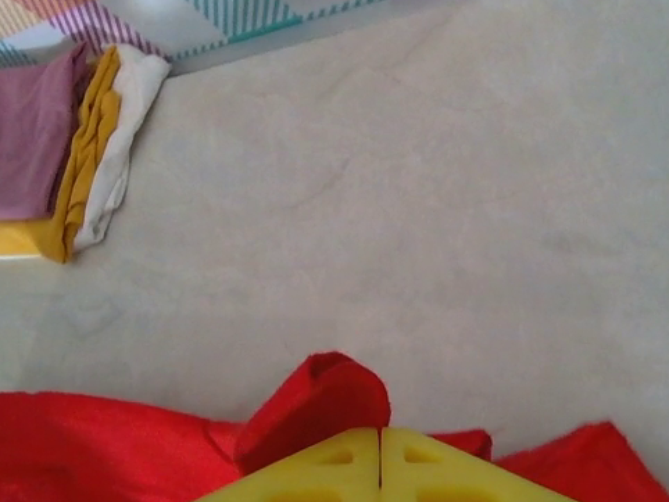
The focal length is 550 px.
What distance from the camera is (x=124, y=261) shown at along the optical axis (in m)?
0.50

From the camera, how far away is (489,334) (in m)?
0.30

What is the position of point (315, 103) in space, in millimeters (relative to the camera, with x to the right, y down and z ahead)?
(-14, -116, 429)

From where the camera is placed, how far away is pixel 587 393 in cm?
25.9

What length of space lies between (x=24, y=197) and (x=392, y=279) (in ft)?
1.28

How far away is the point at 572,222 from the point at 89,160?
0.45 metres

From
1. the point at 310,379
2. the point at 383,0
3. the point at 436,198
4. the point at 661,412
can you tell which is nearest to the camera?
the point at 310,379

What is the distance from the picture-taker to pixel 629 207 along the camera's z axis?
0.27 m

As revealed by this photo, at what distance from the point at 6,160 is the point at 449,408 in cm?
53.2

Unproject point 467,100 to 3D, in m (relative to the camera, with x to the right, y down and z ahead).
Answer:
(0.087, -0.098, 0.350)

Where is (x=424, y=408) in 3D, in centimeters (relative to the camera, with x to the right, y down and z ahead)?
(5.1, 8.9, 30.4)

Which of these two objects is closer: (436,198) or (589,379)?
(589,379)

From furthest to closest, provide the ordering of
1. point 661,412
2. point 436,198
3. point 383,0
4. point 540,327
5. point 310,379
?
point 383,0, point 436,198, point 540,327, point 661,412, point 310,379

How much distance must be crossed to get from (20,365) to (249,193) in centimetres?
30.5

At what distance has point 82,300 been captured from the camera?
1.712 feet

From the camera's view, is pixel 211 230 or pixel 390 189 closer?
pixel 390 189

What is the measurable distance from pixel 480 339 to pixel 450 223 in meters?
0.07

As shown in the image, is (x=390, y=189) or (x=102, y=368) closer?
(x=390, y=189)

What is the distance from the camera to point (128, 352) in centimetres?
46.2

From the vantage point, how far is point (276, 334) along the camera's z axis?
0.38m

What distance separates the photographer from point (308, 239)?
1.280 ft

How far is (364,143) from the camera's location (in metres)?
0.39

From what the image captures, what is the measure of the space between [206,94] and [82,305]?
0.743ft
